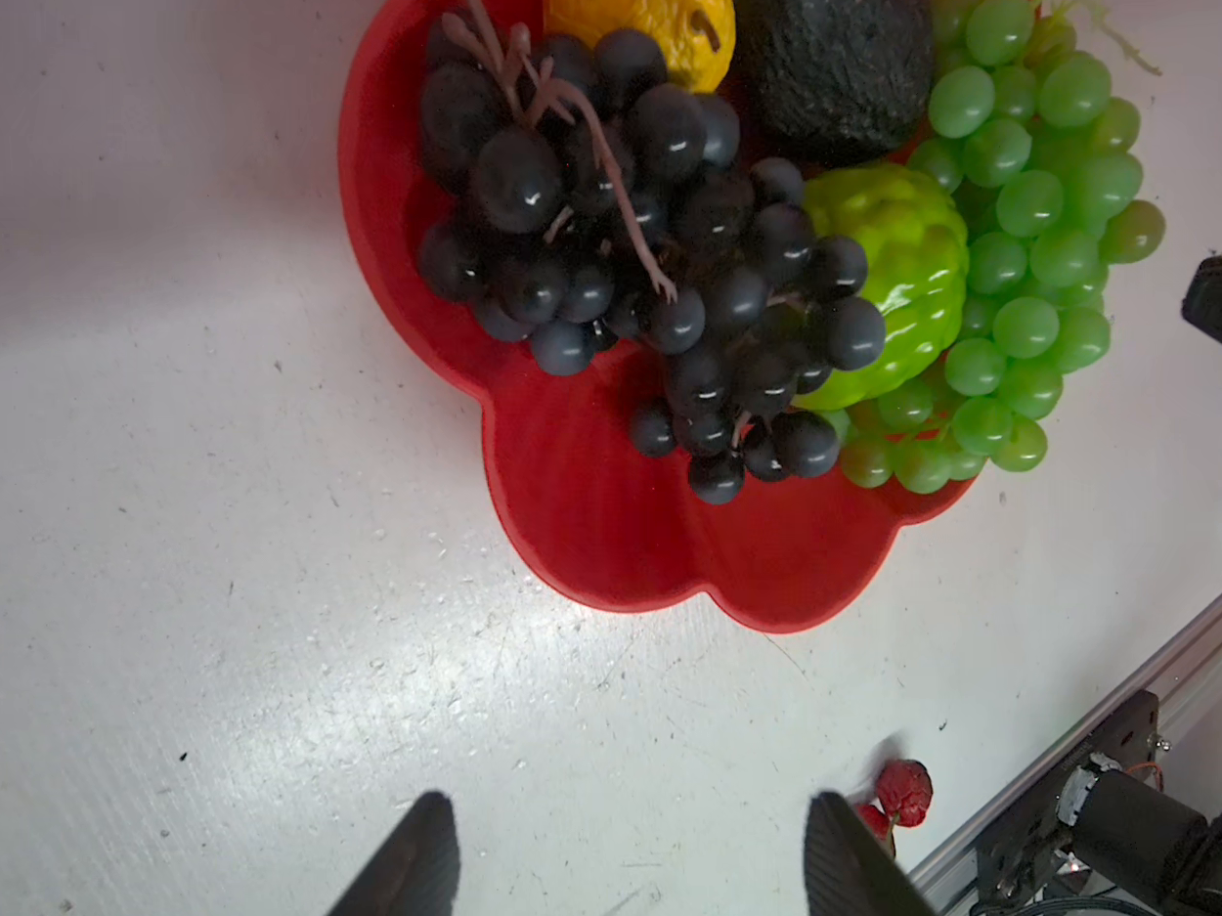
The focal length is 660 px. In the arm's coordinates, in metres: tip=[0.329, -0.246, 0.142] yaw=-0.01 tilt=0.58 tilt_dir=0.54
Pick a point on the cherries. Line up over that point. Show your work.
Cherries: at (899, 789)
Where the gripper would land: (416, 570)
Error right in the picture ≈ 0.224 m
Error up in the picture ≈ -0.140 m
Picture right, in the arm's axes = (cos(yaw), sin(yaw)) = (cos(-0.01), sin(-0.01)) = (1.000, -0.010)
Picture up, in the arm's axes = (-sin(yaw), cos(yaw)) = (0.010, 1.000)
Move = error right * picture right + error up * picture up = 0.224 * (1.000, -0.010) + (-0.140) * (0.010, 1.000) = (0.223, -0.142) m
Target = tip + move = (0.329, -0.246) + (0.223, -0.142) = (0.552, -0.388) m
Length of the move = sqrt(0.223^2 + (-0.142)^2) = 0.264 m
Lined up to begin with (within 0.02 m)? 0.264 >= 0.02, so no
